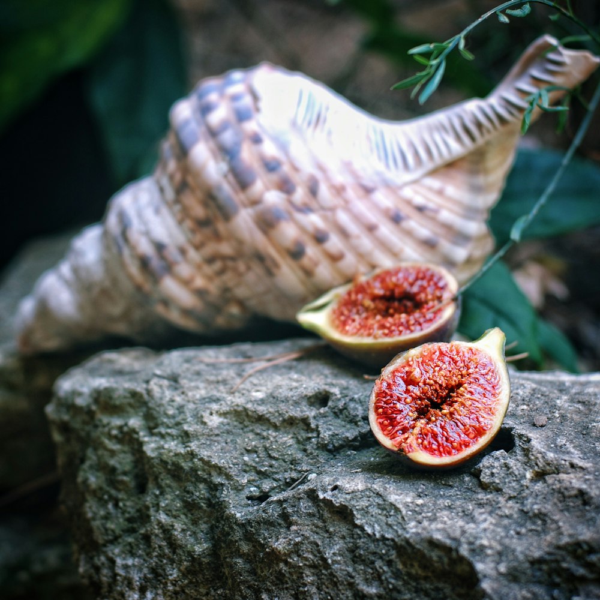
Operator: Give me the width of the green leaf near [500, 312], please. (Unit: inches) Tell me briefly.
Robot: That'd be about 1 inch.
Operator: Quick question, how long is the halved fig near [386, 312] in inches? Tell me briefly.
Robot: Maybe 2 inches.
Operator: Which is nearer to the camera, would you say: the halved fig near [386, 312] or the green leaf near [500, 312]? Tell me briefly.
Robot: Going with the halved fig.
